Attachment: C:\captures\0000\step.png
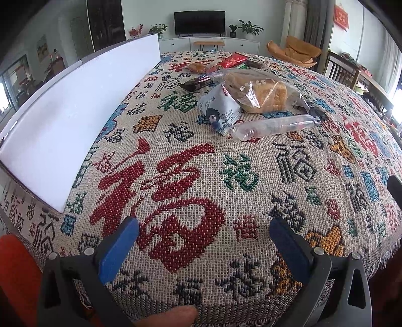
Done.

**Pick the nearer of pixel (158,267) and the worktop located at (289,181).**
pixel (158,267)

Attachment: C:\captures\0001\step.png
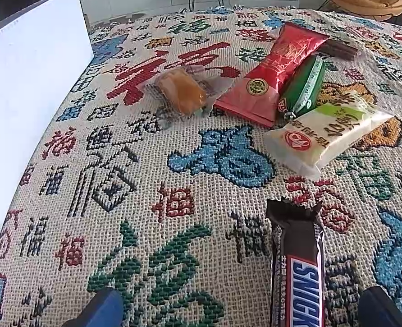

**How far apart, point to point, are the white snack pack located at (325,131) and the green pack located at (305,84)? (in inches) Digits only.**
1.9

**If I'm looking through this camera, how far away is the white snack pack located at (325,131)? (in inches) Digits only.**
5.8

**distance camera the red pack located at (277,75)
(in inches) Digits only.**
7.3

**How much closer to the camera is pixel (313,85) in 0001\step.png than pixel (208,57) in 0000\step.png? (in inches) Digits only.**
8.2

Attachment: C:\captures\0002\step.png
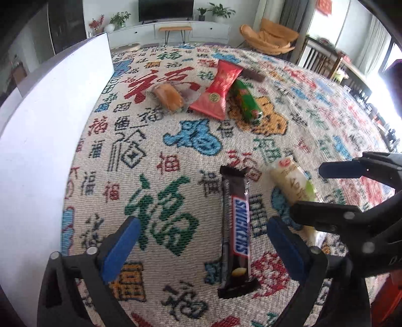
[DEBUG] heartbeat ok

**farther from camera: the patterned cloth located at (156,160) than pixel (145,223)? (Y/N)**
Y

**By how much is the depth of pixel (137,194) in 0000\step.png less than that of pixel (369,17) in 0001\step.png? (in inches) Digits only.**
50.1

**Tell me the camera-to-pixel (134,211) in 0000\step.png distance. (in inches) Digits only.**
4.7

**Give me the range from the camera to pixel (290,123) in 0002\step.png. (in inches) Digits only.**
7.8

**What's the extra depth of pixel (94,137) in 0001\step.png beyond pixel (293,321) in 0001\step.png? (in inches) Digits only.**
4.7

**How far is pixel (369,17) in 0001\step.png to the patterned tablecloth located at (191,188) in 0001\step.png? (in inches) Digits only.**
75.7

